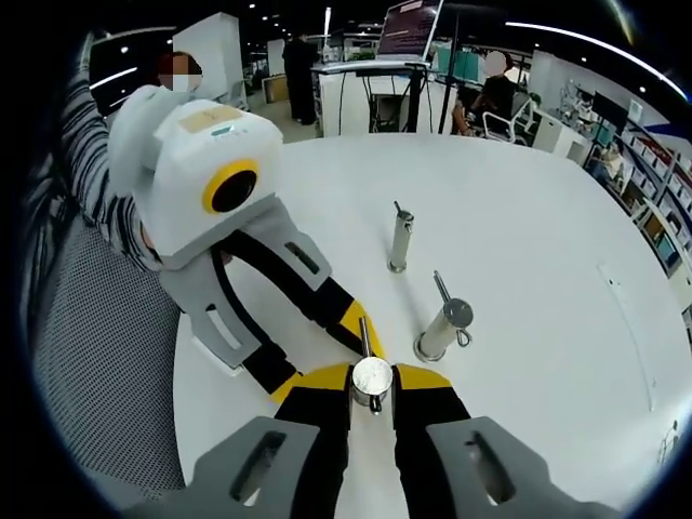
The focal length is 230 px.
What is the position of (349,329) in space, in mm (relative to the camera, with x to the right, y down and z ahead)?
(-6, 39, 135)

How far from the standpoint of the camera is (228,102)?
2.220 metres

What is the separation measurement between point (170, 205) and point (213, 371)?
0.508ft

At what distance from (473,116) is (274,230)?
243.3 centimetres

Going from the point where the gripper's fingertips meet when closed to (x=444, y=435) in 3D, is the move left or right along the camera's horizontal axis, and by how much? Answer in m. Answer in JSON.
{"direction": "right", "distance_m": 0.020}

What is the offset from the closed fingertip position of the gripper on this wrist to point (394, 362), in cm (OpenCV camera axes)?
(2.2, 1.2, 3.5)

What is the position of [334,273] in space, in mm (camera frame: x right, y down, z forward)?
(-24, 7, 213)

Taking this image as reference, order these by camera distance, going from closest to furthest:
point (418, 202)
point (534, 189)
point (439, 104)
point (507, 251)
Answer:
point (507, 251)
point (418, 202)
point (534, 189)
point (439, 104)

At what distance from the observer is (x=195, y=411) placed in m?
0.123

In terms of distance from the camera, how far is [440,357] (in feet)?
0.520

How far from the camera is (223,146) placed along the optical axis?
59 millimetres

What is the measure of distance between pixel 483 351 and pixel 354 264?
14.3 centimetres

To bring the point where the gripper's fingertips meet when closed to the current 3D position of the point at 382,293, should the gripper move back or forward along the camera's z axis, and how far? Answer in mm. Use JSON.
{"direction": "forward", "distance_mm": 73}

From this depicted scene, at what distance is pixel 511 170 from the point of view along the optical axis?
37.6cm

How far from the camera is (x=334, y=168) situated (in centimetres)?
34.1

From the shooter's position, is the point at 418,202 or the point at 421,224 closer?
the point at 421,224

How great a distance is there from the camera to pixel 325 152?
0.380 m

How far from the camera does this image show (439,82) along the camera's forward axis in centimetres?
136.1

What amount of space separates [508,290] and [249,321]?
228 mm

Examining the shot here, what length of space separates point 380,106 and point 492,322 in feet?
7.721

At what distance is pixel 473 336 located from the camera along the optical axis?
0.170 metres

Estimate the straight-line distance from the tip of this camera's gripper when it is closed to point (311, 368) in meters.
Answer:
0.054

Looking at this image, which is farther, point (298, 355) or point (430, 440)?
point (298, 355)

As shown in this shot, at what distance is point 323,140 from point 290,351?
1.377 feet

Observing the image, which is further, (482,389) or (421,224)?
(421,224)

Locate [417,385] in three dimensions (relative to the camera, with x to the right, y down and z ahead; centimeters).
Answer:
(2.4, 4.9, 8.2)

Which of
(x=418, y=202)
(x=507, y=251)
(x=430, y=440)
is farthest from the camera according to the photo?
(x=418, y=202)
